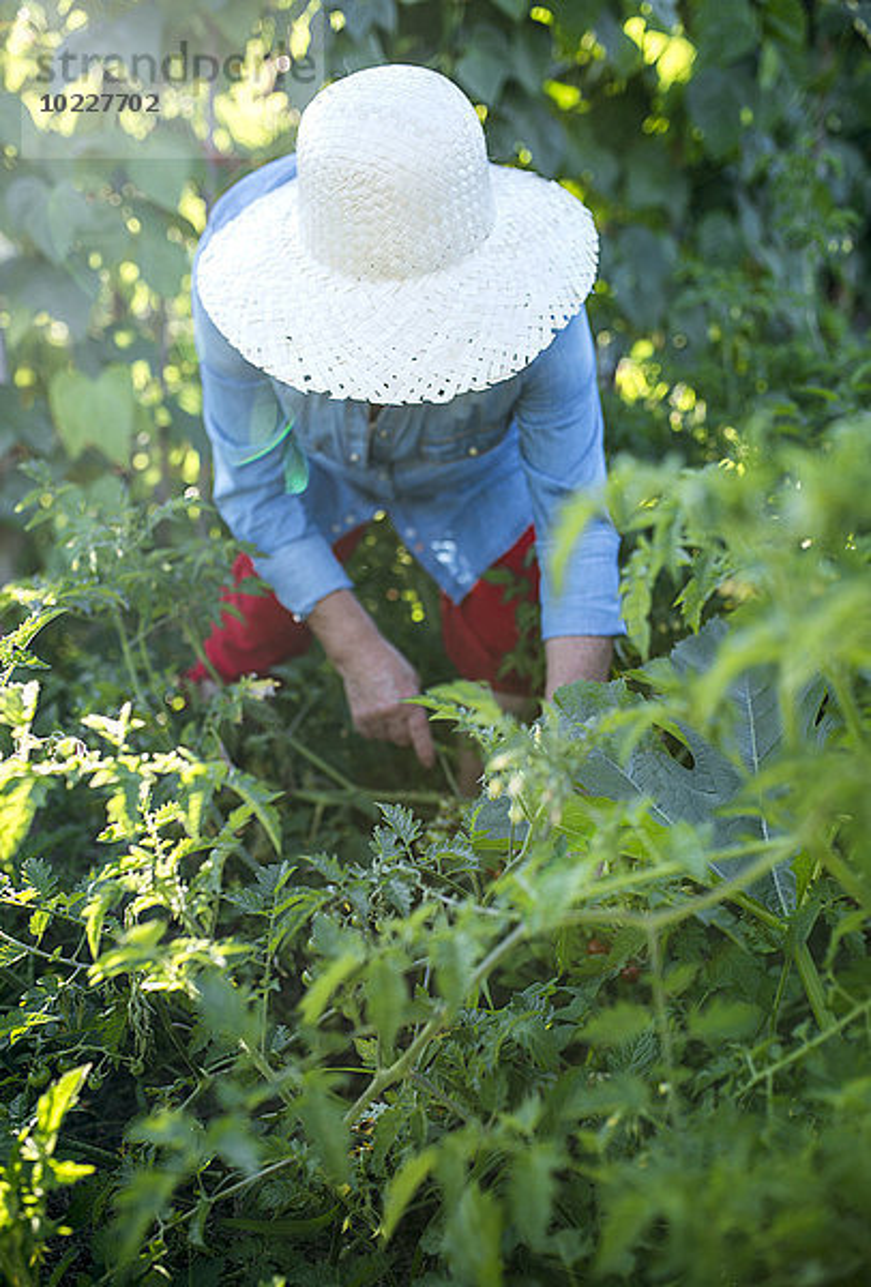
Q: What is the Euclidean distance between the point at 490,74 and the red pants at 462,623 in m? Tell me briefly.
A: Somewhere around 0.82 m.
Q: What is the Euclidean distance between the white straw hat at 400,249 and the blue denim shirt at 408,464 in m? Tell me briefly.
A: Somewhere around 0.42 m.
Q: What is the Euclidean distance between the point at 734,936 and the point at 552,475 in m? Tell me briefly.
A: Somewhere around 0.60 m.
